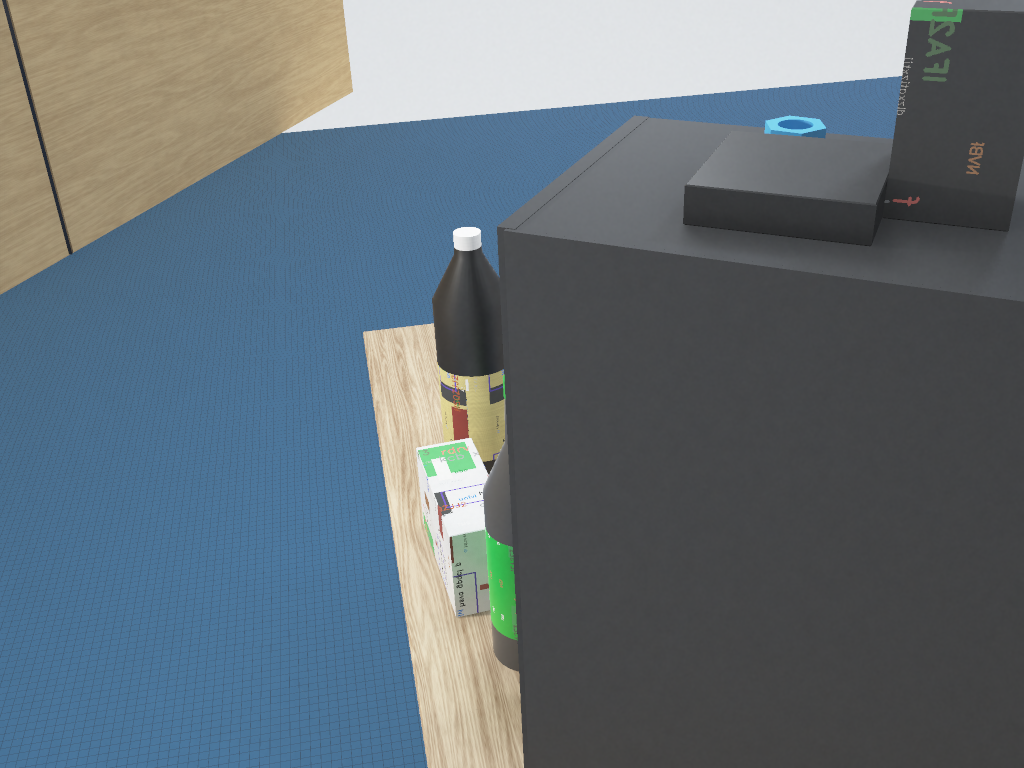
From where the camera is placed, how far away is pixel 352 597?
2416 millimetres

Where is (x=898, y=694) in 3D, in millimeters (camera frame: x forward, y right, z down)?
(701, 252, 203)

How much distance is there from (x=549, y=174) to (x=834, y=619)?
4.325 metres

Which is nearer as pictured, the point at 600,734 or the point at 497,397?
the point at 600,734

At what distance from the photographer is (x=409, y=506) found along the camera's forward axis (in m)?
1.260

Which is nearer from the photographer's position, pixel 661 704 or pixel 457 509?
pixel 661 704

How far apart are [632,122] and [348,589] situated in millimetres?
1789

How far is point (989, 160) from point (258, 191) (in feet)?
14.800

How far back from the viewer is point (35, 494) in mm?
2820

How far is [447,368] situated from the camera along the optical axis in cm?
121.5

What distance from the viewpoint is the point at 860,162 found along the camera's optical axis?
66.9 centimetres

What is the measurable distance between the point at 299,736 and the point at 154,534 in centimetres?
80.7

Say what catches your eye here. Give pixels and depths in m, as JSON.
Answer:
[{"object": "box", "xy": [791, 187], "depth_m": 0.635}]

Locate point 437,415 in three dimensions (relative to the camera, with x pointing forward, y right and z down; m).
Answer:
(1.436, -0.100, 0.042)

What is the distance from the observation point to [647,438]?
2.265 feet

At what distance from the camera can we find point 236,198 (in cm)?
476.5

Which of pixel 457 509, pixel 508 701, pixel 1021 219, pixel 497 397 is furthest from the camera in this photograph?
pixel 497 397

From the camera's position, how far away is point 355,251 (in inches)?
164.45
